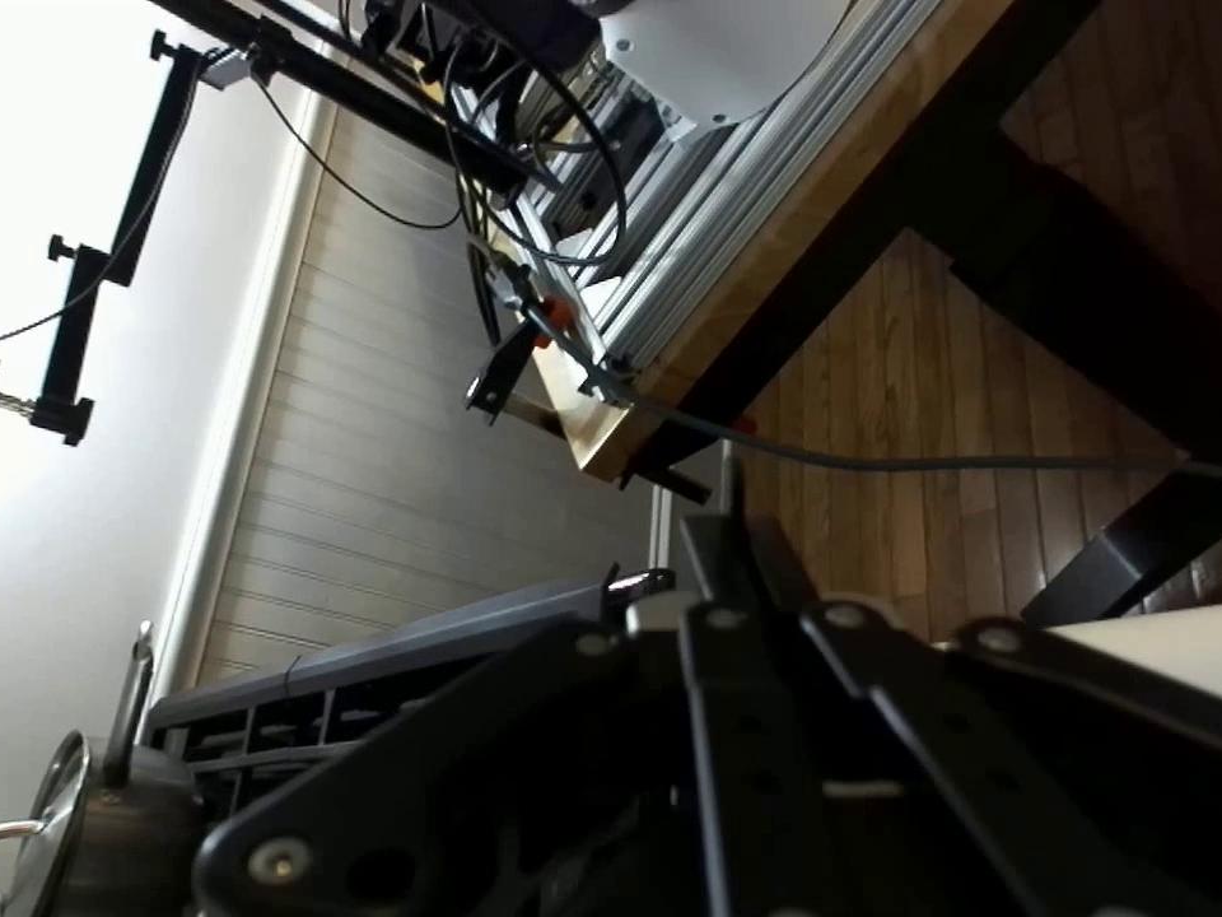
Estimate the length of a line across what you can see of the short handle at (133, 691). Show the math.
True size: about 12.2 cm
Endpoints: (111, 788), (149, 622)
Apparent size = sqrt((149 - 111)^2 + (788 - 622)^2) = 170 px
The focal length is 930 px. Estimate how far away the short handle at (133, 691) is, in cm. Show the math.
Distance = focal length * true size / apparent size = 930 * 12.2 / 170 = 66.7 cm
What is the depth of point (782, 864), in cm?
7.5
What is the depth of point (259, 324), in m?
1.100
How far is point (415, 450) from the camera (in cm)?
119.3
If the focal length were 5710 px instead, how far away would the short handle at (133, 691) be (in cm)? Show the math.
Distance = focal length * true size / apparent size = 5710 * 12.2 / 170 = 409.8 cm
